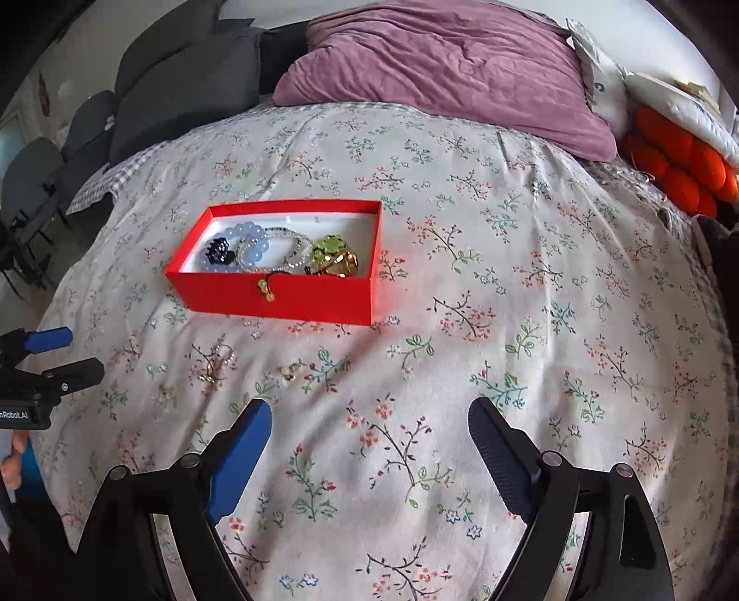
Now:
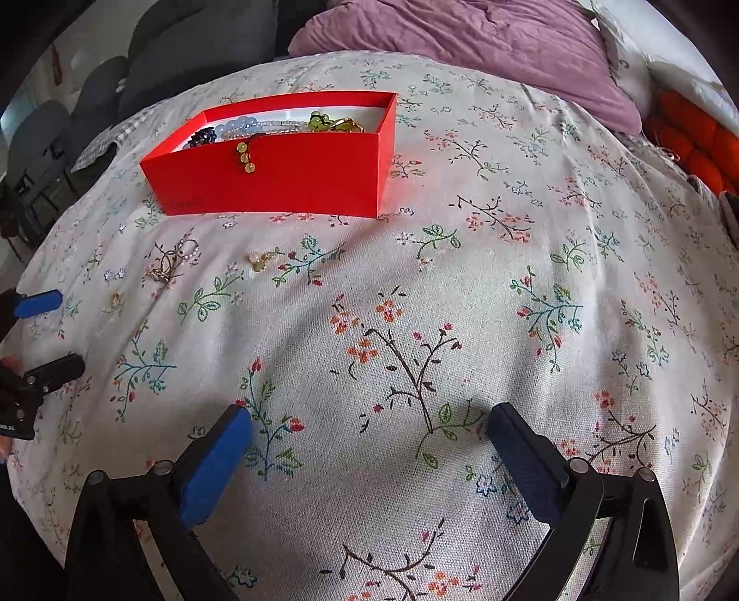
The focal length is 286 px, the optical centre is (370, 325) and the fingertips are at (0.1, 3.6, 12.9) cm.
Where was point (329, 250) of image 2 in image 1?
[338, 361]
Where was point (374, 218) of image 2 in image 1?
[369, 327]
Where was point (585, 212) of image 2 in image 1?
[544, 290]
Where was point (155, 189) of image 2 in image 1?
[180, 291]
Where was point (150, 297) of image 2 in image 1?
[201, 394]
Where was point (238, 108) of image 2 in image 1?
[242, 207]
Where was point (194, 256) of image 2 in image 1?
[232, 361]
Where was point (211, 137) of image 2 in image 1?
[227, 251]
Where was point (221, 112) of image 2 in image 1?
[226, 210]
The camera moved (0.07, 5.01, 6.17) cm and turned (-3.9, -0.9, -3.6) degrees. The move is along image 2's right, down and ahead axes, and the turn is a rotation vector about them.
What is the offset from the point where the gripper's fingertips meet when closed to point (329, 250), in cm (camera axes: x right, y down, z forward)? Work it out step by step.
Same point in image 1: (338, 361)
Lens distortion: small
With the camera's turn undone = (338, 361) rotated by (3.9, 0.9, 3.6) degrees = (341, 339)
Shift in y = 339 - 250 = 89 px
Pixels from centre = 339 - 325 = 14 px
Depth = (focal length * move down - pixels from centre * move ahead) / shift = (286 * 5.01 - 14 * 6.17) / 89 = (1432.86 - 86.38) / 89 = 1346.48 / 89 = 15.1 cm
Right of the camera: about -2.3 cm
Down from the camera: about -4.1 cm
Offset = (right, down, depth) - fingertips = (-2.3, -4.1, 15.1) - (0.1, 3.6, 12.9) = (-2.4, -7.7, 2.2) cm
If I closed now, would that point be between the fingertips? no
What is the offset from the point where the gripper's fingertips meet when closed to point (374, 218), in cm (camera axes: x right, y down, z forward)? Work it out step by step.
Same point in image 1: (369, 327)
Lens distortion: small
With the camera's turn undone = (369, 327) rotated by (3.9, 0.9, 3.6) degrees = (374, 308)
Shift in y = 308 - 218 = 90 px
Pixels from centre = 308 - 325 = -17 px
Depth = (focal length * move down - pixels from centre * move ahead) / shift = (286 * 5.01 - (-17) * 6.17) / 90 = (1432.86 - (-104.89)) / 90 = 1537.75 / 90 = 17.1 cm
Right of the camera: about 0.2 cm
Down from the camera: about -6.7 cm
Offset = (right, down, depth) - fingertips = (0.2, -6.7, 17.1) - (0.1, 3.6, 12.9) = (0.1, -10.3, 4.2) cm
If I closed now, would that point be between the fingertips? no
